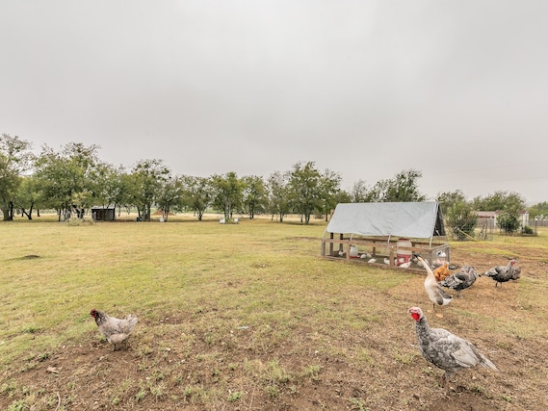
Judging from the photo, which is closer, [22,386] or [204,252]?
[22,386]

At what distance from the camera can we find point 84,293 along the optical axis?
6.83 m

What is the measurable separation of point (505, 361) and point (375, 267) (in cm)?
655

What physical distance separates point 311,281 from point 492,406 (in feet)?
17.6

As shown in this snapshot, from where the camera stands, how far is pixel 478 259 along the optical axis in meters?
12.0

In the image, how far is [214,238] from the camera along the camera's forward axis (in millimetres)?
20475

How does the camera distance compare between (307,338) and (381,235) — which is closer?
(307,338)

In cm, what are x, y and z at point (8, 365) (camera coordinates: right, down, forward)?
(-399, 241, 372)

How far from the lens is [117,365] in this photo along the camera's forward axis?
3735 mm

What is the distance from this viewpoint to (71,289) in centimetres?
715

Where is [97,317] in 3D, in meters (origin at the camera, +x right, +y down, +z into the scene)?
(-2.90, 1.85, 4.05)

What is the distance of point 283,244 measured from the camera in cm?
1738

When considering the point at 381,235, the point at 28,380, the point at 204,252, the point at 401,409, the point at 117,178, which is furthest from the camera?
the point at 117,178

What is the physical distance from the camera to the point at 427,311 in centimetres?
570

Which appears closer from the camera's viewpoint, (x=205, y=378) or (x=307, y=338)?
(x=205, y=378)

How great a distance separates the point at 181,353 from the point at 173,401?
1.02m

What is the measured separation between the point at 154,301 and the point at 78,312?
5.11ft

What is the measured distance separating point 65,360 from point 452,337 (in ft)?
18.8

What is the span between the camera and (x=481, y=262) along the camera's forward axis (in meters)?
11.3

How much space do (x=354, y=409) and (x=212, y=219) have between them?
2125 inches

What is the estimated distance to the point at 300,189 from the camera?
46688mm

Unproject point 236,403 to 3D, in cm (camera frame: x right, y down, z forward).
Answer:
(-45, 243, 297)

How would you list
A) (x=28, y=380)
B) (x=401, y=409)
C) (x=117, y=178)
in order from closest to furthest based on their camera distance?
(x=401, y=409), (x=28, y=380), (x=117, y=178)
